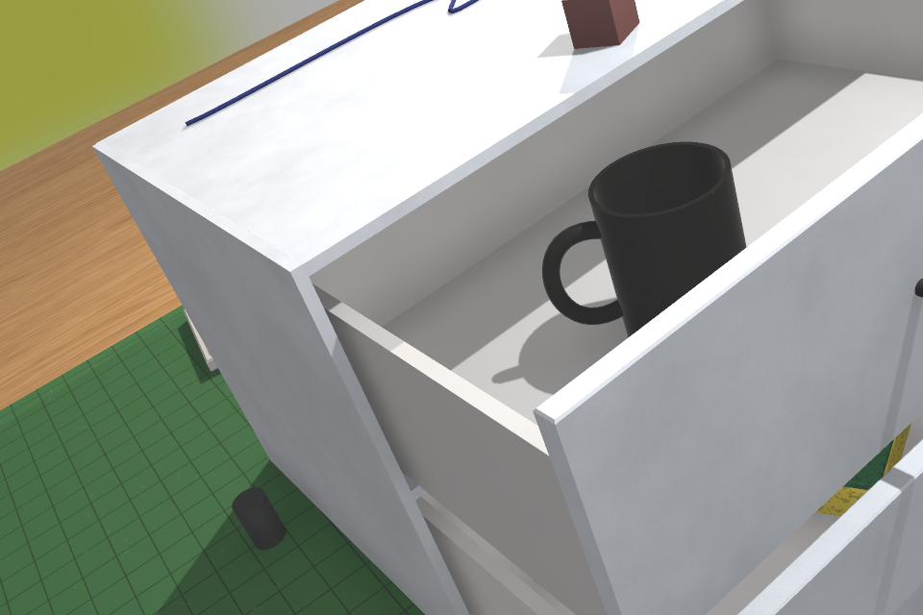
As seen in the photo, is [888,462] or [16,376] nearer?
[888,462]

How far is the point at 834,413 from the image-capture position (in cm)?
43.4

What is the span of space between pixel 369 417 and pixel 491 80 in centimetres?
20.4

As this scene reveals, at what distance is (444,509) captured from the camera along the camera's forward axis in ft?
2.429

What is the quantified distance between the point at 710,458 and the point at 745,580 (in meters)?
0.252

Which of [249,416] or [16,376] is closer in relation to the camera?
[249,416]

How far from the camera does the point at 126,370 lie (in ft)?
3.522

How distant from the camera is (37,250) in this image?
3.709m

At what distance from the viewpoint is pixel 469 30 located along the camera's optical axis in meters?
0.659

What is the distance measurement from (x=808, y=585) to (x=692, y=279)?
0.163 m

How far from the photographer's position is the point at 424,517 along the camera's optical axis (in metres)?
0.579

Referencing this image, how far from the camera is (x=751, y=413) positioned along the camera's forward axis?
0.400 m

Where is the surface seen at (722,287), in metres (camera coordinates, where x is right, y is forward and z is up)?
(0.094, 0.369, 0.007)

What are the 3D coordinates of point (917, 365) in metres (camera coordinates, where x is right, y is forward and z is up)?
(0.206, 0.461, -0.026)

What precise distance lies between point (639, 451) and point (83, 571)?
61.2 centimetres

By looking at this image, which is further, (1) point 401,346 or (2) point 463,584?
(2) point 463,584

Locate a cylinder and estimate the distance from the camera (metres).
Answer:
[259,518], 0.764 metres

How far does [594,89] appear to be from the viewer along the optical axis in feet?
1.749
